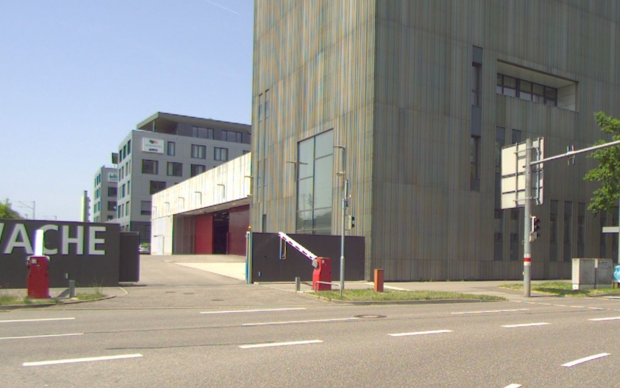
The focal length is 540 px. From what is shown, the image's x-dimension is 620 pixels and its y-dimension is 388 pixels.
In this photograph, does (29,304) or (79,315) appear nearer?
(79,315)

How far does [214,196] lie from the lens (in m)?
51.5

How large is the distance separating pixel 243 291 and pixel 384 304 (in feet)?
18.3

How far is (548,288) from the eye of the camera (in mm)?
22469

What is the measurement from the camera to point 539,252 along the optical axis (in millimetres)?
31886

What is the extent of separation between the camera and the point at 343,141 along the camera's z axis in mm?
29483

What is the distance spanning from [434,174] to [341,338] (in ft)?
67.8

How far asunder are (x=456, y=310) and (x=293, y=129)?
23195 millimetres

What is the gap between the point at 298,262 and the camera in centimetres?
2543

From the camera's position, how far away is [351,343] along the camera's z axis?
8.73 meters

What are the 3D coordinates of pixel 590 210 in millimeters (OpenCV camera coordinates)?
(16041, 858, 29763)

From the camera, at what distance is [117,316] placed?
513 inches

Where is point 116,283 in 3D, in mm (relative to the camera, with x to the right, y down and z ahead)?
(-7295, 3303, 21296)

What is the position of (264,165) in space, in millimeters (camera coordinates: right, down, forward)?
(-3133, -1898, 39746)

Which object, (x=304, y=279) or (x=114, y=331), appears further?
(x=304, y=279)

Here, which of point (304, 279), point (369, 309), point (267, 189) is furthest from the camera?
point (267, 189)

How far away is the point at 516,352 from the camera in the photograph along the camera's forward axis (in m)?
7.70

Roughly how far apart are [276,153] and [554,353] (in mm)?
31101

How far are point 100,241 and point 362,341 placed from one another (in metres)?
15.4

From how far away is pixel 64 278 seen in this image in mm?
20857

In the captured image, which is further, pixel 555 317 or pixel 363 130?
pixel 363 130

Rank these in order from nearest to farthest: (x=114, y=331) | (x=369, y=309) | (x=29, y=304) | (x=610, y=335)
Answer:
1. (x=610, y=335)
2. (x=114, y=331)
3. (x=369, y=309)
4. (x=29, y=304)

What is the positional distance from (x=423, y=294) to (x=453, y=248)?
11.4 m
